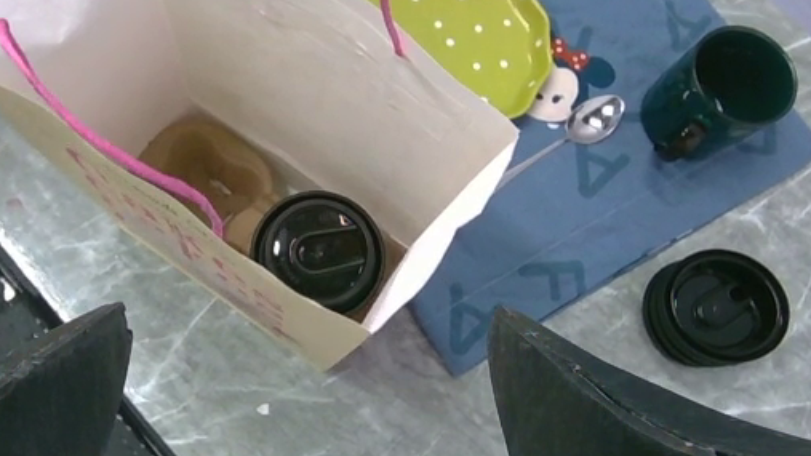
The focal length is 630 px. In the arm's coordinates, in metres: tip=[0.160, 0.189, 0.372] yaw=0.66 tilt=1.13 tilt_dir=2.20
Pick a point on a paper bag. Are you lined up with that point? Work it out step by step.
Paper bag: at (152, 20)
Spot straight below the gripper: (299, 383)
Error right in the image ≈ -0.087 m
Error up in the image ≈ 0.194 m
Image right, in the arm's axes = (cos(yaw), sin(yaw)) = (cos(0.66), sin(0.66)) = (0.790, 0.613)
Image up, in the arm's axes = (-sin(yaw), cos(yaw)) = (-0.613, 0.790)
Move = error right × image right + error up × image up = -0.087 × (0.790, 0.613) + 0.194 × (-0.613, 0.790) = (-0.188, 0.100) m
Target = tip + move = (0.160, 0.189) + (-0.188, 0.100) = (-0.028, 0.289) m
Length of the move = √((-0.188)² + 0.100²) = 0.213 m
Lined up (within 0.02 m)? 0.213 ≥ 0.02, so no
